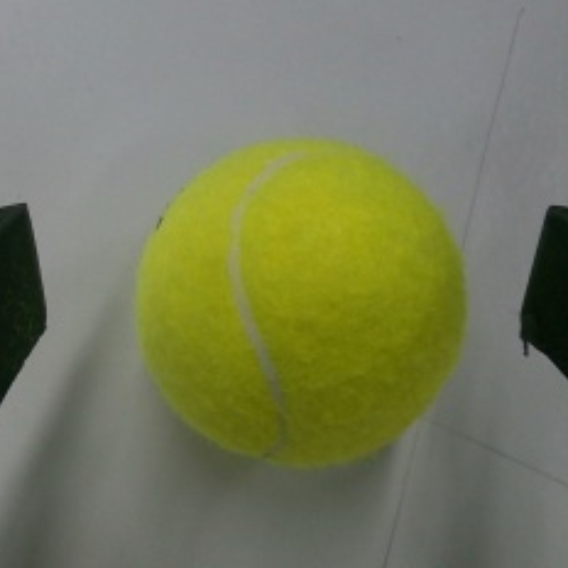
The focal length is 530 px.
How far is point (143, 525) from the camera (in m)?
0.120
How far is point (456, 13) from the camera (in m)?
0.216
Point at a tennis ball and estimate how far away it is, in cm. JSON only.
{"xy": [299, 302], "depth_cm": 8.2}
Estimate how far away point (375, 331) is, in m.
0.083
